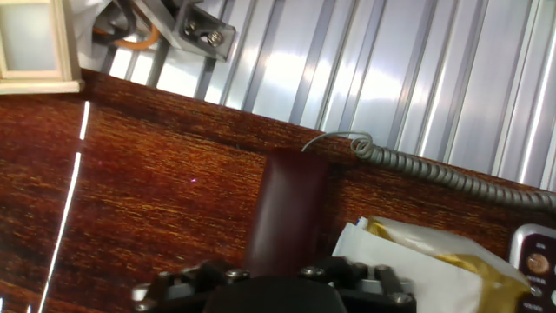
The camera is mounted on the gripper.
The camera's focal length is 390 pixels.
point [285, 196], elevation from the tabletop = 2.5 centimeters
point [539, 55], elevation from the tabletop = 0.0 centimeters
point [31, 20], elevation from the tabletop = 3.0 centimeters
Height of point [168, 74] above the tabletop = 0.0 centimeters
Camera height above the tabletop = 30.4 centimeters
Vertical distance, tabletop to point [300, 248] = 2.8 centimeters
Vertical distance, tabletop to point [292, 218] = 2.6 centimeters
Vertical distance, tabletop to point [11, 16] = 3.1 centimeters
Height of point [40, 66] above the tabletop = 2.3 centimeters
